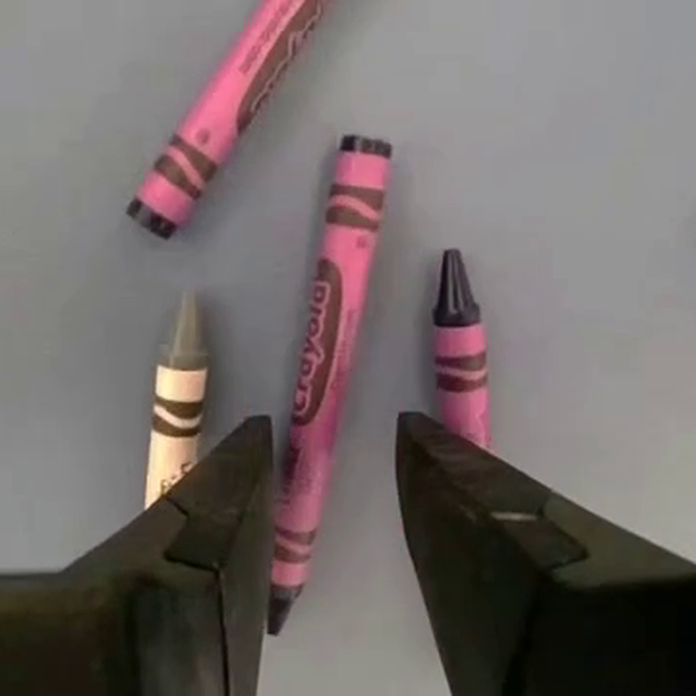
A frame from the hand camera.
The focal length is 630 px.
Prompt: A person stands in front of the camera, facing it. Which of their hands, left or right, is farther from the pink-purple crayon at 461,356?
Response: right

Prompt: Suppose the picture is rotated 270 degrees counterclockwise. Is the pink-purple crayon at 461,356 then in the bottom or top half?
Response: bottom

